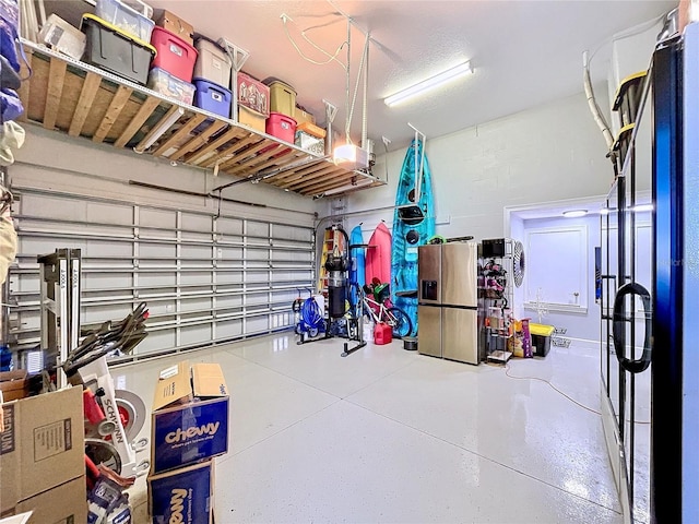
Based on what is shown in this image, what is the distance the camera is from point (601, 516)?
155cm

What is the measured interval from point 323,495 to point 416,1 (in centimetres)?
393

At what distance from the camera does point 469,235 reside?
5016 mm

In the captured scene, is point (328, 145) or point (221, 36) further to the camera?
point (328, 145)

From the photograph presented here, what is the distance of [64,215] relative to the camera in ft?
12.0

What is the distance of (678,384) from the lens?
0.75 m

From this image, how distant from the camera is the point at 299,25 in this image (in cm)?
294

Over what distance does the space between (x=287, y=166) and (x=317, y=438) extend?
372 cm

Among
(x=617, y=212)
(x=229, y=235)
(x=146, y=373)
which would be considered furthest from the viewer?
(x=229, y=235)

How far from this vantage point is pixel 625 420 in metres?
1.62

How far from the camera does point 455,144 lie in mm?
5125

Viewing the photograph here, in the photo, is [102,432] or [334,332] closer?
[102,432]

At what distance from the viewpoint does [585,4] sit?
2662mm

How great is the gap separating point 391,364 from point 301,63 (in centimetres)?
399

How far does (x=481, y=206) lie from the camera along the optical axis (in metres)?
4.87

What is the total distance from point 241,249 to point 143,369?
241 centimetres

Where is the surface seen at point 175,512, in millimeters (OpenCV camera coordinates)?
(-803, 1156, 1337)

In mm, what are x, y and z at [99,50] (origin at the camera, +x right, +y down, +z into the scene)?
(-2078, -1760, 2414)

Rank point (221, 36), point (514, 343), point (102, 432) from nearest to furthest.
point (102, 432)
point (221, 36)
point (514, 343)

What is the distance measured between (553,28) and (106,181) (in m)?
5.64

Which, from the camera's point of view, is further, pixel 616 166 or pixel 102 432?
pixel 616 166

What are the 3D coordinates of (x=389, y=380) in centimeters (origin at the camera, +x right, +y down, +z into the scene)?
(47, 139, 339)

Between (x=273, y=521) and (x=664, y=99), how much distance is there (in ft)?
7.60
